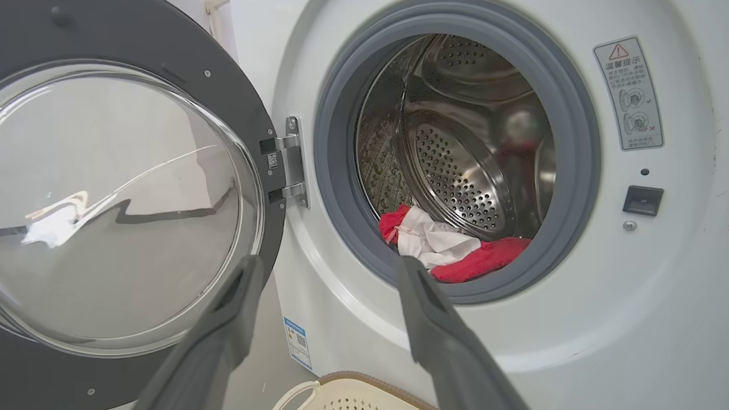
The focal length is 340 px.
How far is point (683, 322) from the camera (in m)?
0.233
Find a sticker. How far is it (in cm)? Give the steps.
Pixel: (618, 54)
Opposite edges: (616, 42), (646, 148)
Span in the image = √((646 - 616)² + (148 - 42)²) = 110 px
Real span ≈ 7.9 cm
Depth = focal length × real span / span in the image = 340 × 7.9 / 110 = 24.4 cm
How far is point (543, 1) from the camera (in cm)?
24.7
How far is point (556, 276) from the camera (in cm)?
30.8
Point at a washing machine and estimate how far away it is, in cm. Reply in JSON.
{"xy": [514, 95], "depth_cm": 57.1}
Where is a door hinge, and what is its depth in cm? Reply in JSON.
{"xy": [280, 146], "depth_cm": 48.2}
